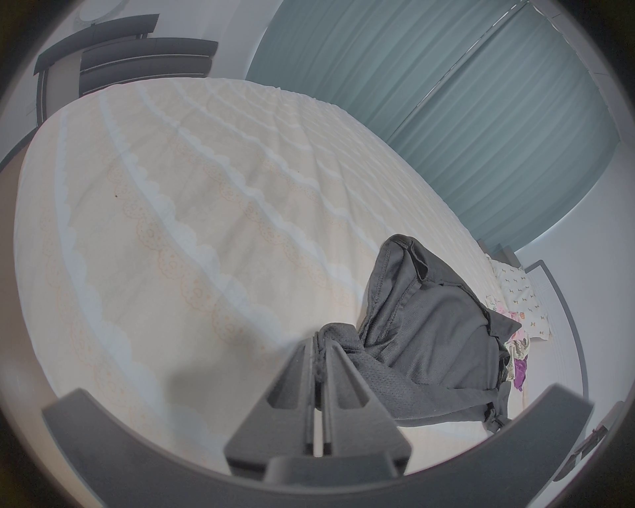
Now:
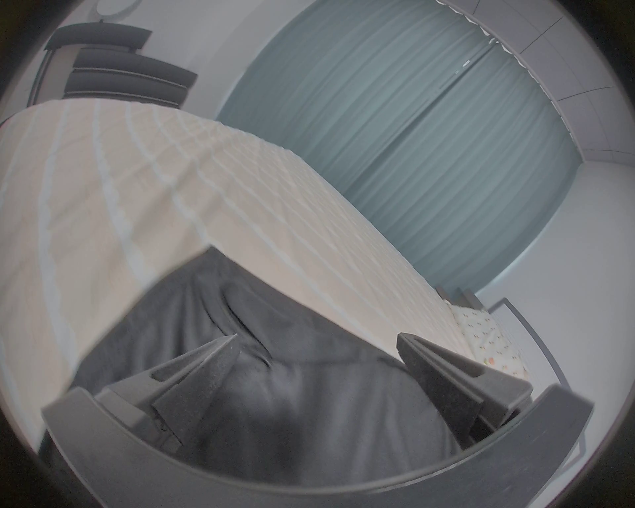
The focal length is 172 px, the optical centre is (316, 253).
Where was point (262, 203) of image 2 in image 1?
[356, 163]
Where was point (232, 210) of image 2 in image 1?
[347, 169]
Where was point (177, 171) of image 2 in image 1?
[298, 140]
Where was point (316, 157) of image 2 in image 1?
[358, 109]
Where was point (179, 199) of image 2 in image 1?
[318, 163]
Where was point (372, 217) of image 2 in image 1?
[418, 167]
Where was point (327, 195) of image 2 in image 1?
[382, 149]
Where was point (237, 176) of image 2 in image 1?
[330, 140]
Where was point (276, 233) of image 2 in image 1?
[375, 186]
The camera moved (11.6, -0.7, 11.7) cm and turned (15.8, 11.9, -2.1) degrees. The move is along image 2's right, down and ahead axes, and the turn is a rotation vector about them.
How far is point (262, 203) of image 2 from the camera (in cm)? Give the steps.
Match in image 1: (356, 163)
Lens distortion: too large to triangulate
Depth: about 30.1 cm
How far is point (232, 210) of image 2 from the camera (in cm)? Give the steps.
Match in image 1: (347, 169)
Lens distortion: too large to triangulate
Depth: about 22.8 cm
